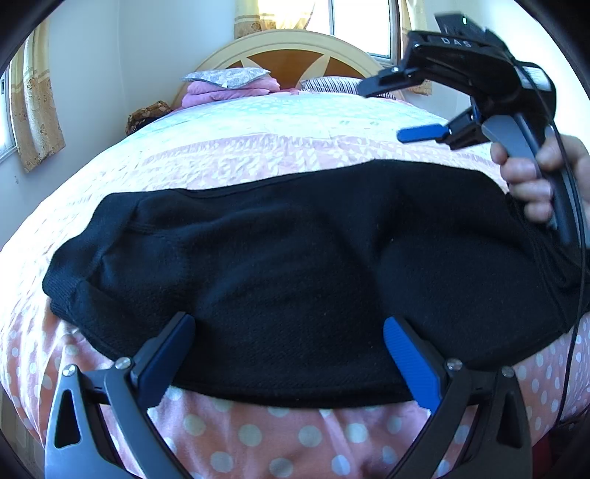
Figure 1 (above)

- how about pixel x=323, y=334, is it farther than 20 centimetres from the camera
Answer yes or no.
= no
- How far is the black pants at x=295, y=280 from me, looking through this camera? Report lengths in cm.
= 11.4
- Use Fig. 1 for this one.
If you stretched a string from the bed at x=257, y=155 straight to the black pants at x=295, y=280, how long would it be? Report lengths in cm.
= 22.0
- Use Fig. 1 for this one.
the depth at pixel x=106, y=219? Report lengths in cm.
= 13.8
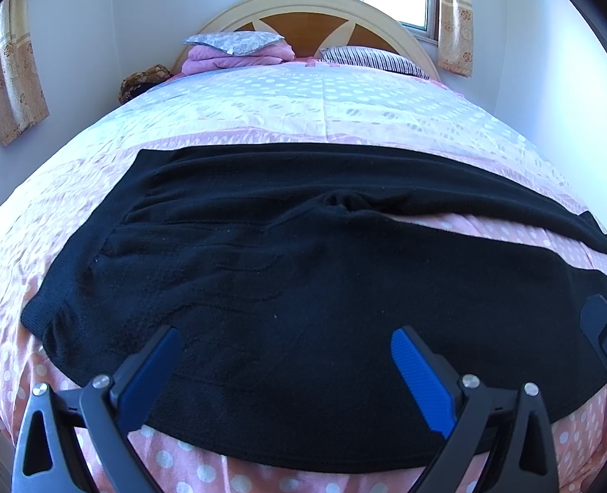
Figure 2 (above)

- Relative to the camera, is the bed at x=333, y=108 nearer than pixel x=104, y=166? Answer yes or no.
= no
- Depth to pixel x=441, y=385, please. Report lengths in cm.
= 6.3
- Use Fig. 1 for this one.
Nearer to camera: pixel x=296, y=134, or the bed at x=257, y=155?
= bed at x=257, y=155
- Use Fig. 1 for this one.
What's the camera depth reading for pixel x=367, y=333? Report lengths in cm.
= 9.6
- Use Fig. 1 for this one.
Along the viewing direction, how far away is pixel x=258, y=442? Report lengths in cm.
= 6.5
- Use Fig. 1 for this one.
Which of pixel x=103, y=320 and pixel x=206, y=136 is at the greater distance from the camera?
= pixel x=206, y=136
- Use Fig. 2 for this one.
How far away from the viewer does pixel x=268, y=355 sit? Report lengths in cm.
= 12.7
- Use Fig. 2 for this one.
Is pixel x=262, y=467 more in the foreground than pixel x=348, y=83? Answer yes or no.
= yes
